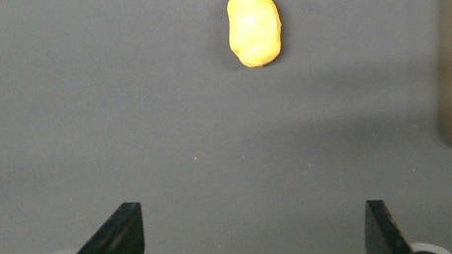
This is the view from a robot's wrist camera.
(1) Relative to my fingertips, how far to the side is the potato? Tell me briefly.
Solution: Around 20 mm left.
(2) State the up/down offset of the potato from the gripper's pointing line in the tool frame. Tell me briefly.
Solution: A correction of 100 mm up.
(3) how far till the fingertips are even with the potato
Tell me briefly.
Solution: Something like 284 mm.
